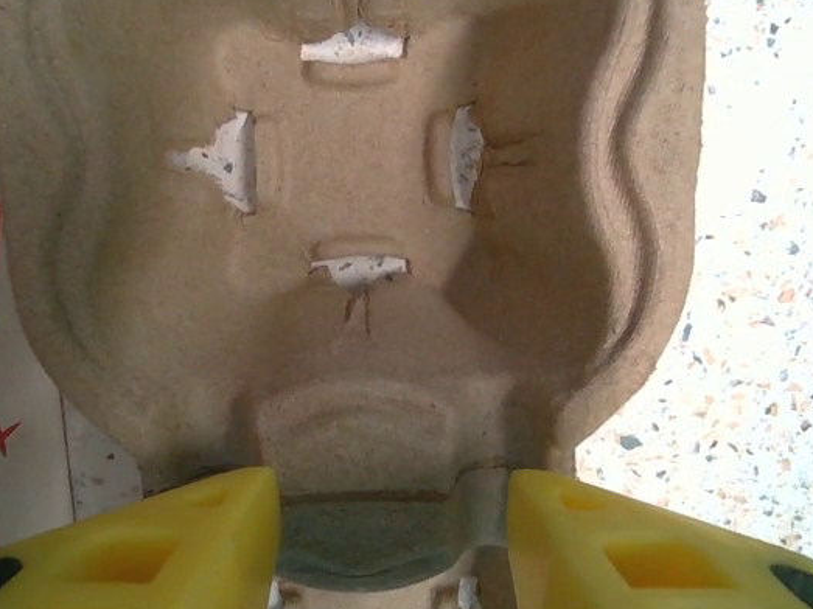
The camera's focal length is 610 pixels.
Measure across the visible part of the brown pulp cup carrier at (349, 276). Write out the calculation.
True size: about 10.1 cm
Edge pixels: (11, 276), (689, 276)
Apparent size = 689 - 11 = 678 px
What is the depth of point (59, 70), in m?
0.086
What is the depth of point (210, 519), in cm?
7.3
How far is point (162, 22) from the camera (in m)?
0.104
